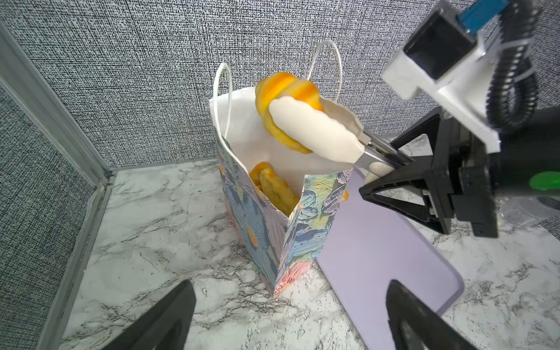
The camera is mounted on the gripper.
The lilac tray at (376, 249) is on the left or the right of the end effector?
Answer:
That's right.
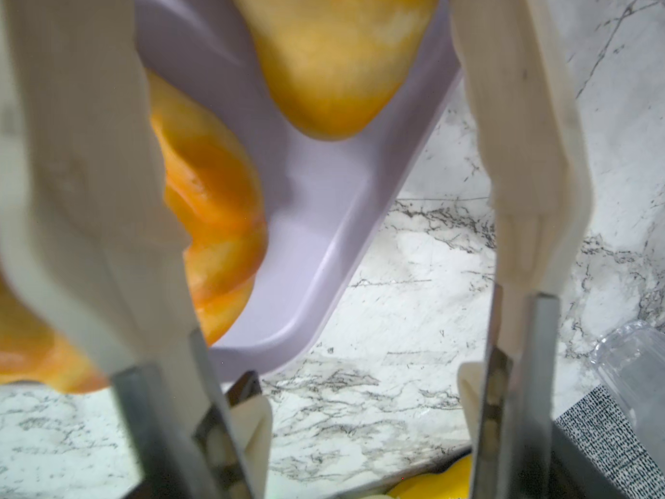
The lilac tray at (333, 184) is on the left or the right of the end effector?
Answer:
That's left.
